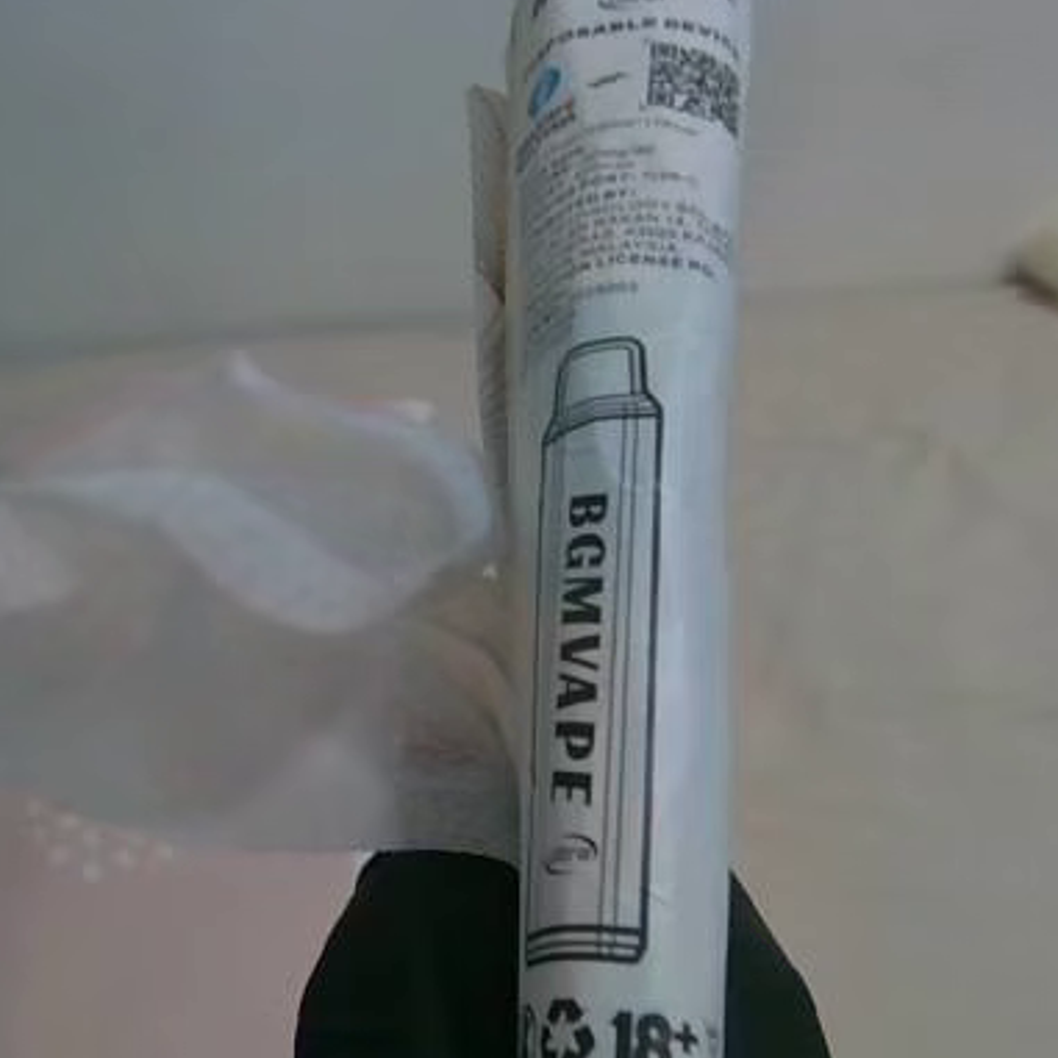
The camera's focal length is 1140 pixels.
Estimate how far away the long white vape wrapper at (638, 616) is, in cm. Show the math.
Physical size ~ 1.2 cm
Edges: (526, 614), (723, 618)
Apparent size = sqrt((723 - 526)**2 + (618 - 614)**2) = 197 px
Distance from the camera = focal length * physical size / apparent size = 1140 * 1.2 / 197 = 6.9 cm
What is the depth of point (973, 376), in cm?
97.3
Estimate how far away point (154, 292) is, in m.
0.94
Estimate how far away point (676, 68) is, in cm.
9.1
